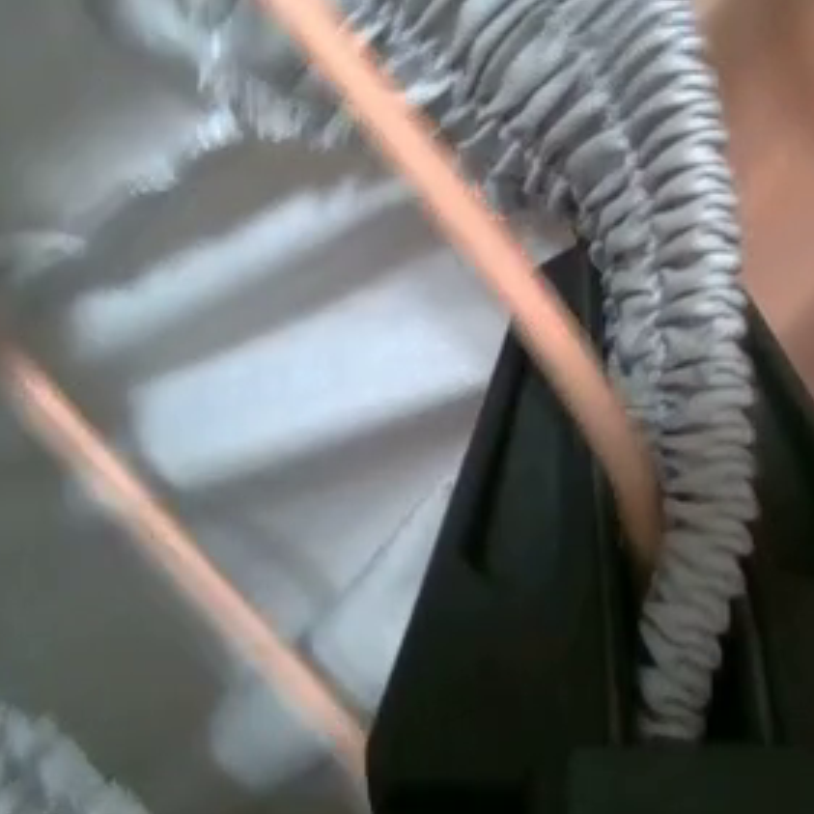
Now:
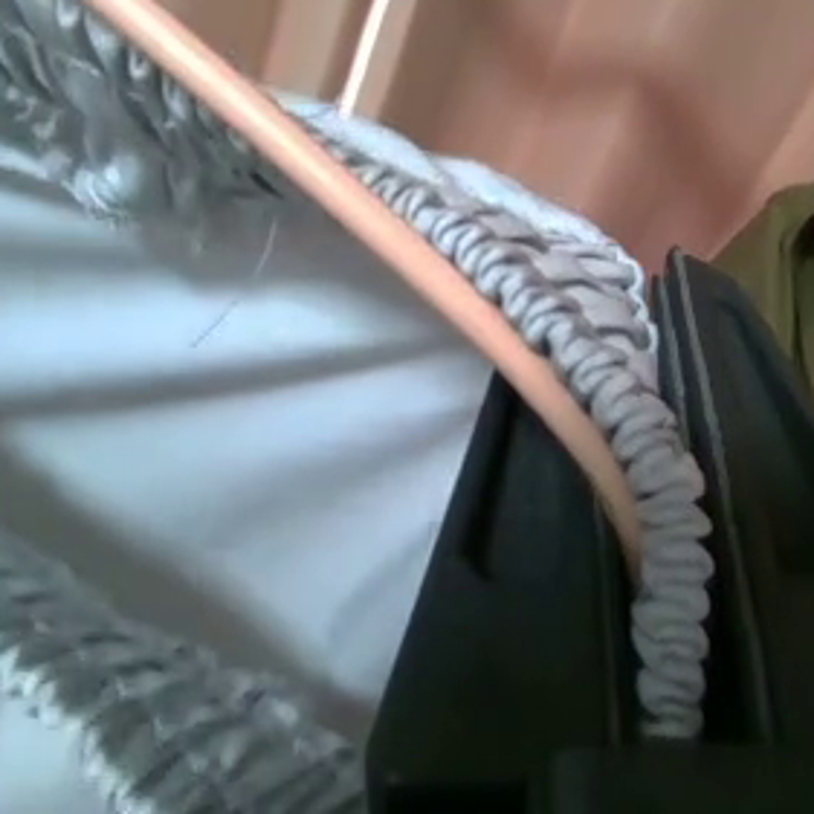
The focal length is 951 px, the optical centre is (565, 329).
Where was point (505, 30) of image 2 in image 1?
[810, 49]
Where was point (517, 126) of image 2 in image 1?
[785, 153]
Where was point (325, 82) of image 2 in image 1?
hidden
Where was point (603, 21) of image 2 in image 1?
out of view
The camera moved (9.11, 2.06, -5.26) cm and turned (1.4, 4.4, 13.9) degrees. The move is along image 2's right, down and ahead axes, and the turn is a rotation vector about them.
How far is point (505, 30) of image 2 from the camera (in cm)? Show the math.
Match in image 1: (810, 49)
Lens distortion: small
With the camera's turn undone = (810, 49) rotated by (-1.4, -4.4, -13.9) degrees = (663, 37)
Shift in x = 663 - 505 = 158 px
Pixels from centre = 663 - 565 = 98 px
Depth = (focal length × move right - pixels from centre × move ahead) / shift = (951 × 9.11 - 98 × (-5.26)) / 158 = (8663.61 - (-515.48)) / 158 = 9179.09 / 158 = 58.1 cm
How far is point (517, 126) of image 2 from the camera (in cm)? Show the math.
Match in image 1: (785, 153)
Lens distortion: small
With the camera's turn undone = (785, 153) rotated by (-1.4, -4.4, -13.9) degrees = (664, 141)
Shift in x = 664 - 517 = 147 px
Pixels from centre = 664 - 565 = 99 px
Depth = (focal length × move right - pixels from centre × move ahead) / shift = (951 × 9.11 - 99 × (-5.26)) / 147 = (8663.61 - (-520.74)) / 147 = 9184.35 / 147 = 62.5 cm
